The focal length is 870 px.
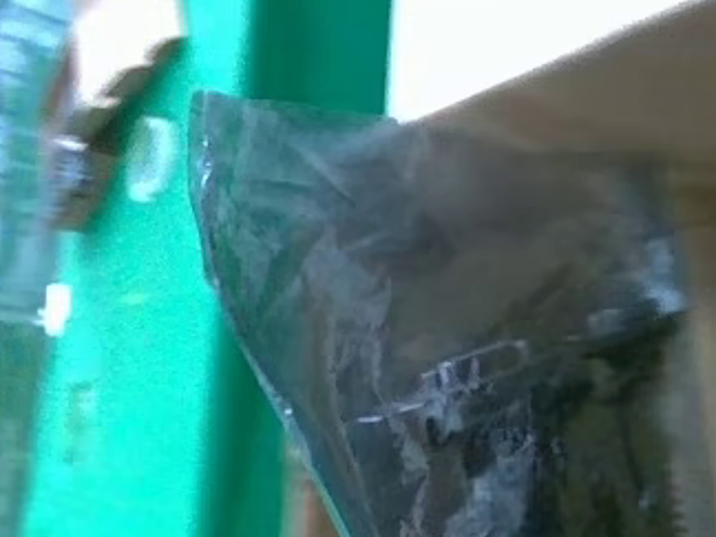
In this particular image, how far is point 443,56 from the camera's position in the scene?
532 millimetres

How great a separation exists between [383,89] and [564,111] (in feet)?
2.16

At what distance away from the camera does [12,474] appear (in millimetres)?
4404

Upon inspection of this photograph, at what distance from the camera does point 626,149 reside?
0.28 m

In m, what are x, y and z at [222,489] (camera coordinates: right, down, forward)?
(-0.124, 0.202, 0.788)

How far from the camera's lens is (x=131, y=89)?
1.02 m

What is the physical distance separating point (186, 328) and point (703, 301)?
590 mm

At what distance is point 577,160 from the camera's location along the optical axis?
0.924 feet

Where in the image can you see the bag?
[500, 420]

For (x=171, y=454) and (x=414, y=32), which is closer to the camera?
(x=414, y=32)

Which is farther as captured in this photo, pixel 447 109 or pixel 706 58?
pixel 447 109

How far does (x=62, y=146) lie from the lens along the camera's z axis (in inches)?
44.31

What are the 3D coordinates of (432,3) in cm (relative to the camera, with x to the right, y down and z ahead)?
(4.7, -16.8, 55.1)

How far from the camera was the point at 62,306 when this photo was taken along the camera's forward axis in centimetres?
122.5

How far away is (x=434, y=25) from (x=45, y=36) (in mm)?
4894

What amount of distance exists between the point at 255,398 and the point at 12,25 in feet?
18.59

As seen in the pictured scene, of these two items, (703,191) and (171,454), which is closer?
(703,191)

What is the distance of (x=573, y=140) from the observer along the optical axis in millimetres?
277
